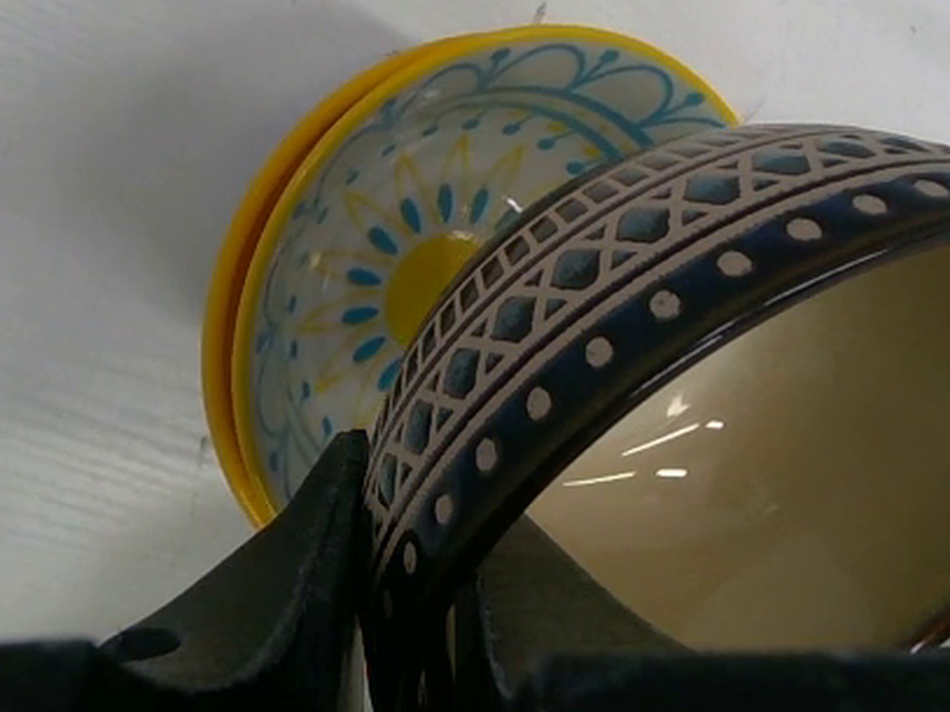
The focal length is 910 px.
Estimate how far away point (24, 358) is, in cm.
22.0
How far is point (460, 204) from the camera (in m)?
0.206
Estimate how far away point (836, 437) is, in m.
0.157
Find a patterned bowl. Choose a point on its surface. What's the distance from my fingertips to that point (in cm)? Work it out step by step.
Where the fingertips would meet: at (419, 438), depth ≈ 14.8 cm
Patterned bowl: at (493, 117), depth ≈ 18.8 cm
Forward = object depth - fingertip depth = 18.8 - 14.8 = 4.0 cm
Right of the fingertips ≈ 1.3 cm
Down from the fingertips ≈ -5.9 cm
Straight-line distance = sqrt(forward^2 + right^2 + down^2) = sqrt(4.0^2 + 1.3^2 + (-5.9)^2) = 7.2 cm
